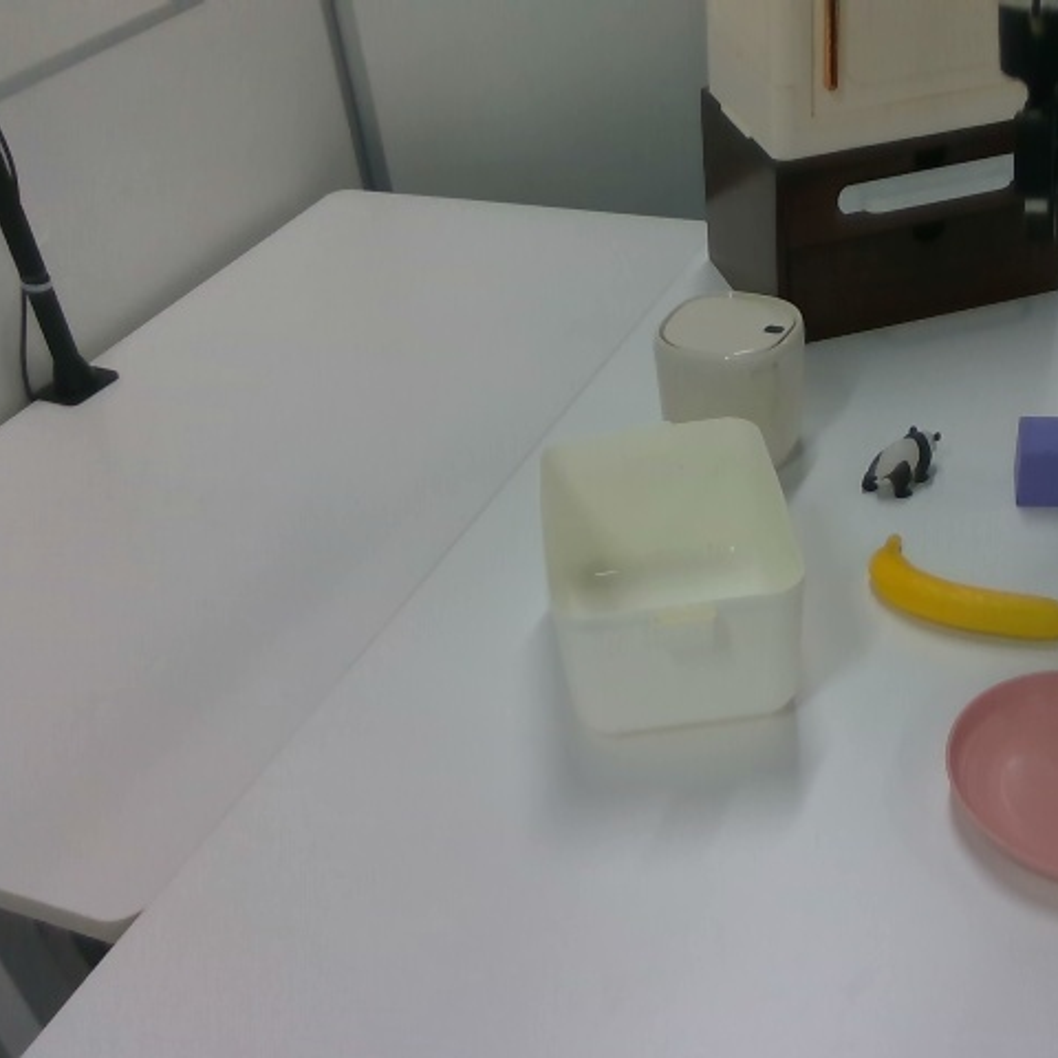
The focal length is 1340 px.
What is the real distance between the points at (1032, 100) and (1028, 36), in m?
0.045
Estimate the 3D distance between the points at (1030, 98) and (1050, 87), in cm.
1.6
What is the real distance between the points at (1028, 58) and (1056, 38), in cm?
2.4
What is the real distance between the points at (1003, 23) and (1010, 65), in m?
0.029
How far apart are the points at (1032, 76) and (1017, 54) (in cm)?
1.9
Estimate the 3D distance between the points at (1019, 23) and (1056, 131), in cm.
8.5
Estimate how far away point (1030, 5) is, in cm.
94.4
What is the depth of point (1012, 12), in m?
0.968
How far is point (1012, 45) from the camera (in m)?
0.964
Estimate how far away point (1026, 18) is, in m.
0.951
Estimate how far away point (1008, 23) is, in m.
0.959
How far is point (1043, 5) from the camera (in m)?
0.939
